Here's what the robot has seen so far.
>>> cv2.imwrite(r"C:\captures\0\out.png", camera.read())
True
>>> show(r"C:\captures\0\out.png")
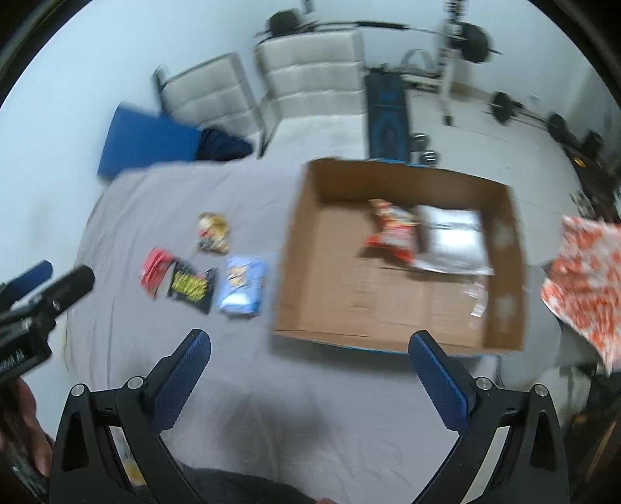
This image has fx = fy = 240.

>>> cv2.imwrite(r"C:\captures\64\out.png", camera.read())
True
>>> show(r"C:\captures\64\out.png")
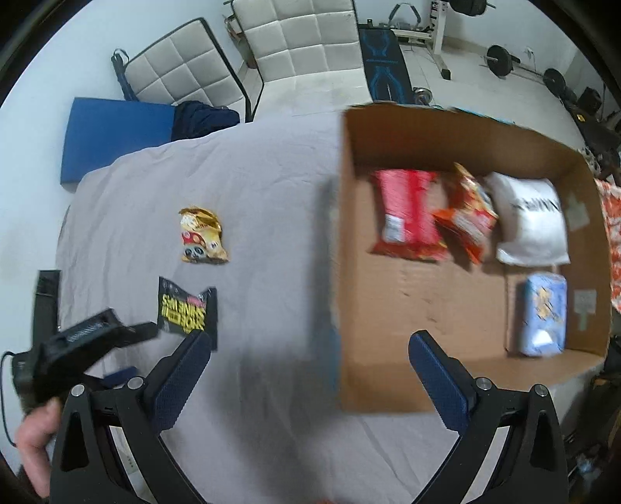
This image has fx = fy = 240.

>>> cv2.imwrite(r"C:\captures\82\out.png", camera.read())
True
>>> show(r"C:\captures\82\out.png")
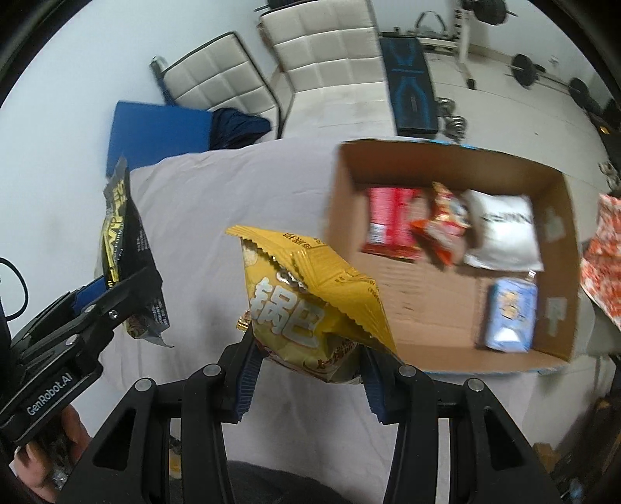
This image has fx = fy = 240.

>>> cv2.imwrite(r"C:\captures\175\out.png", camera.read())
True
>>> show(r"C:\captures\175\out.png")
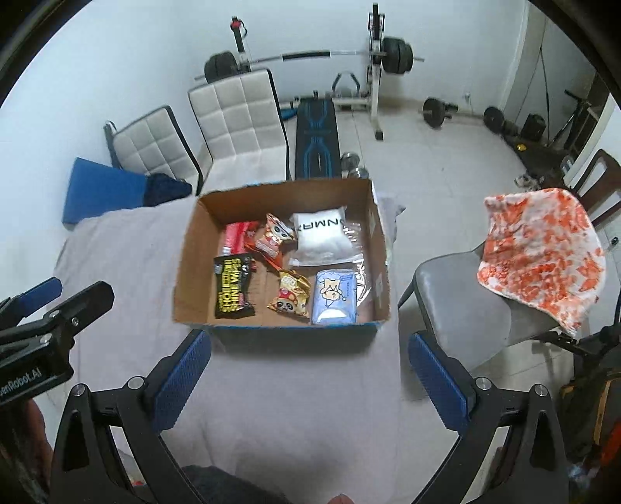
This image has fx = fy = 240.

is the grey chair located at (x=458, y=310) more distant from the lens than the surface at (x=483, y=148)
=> No
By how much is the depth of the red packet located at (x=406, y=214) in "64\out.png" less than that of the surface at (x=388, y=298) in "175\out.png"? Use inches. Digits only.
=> 3
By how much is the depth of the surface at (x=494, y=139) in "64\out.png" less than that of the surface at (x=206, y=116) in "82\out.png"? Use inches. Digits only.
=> 24
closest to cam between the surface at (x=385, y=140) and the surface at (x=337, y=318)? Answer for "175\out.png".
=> surface at (x=337, y=318)
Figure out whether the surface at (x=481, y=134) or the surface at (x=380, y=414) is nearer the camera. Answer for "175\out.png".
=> surface at (x=380, y=414)
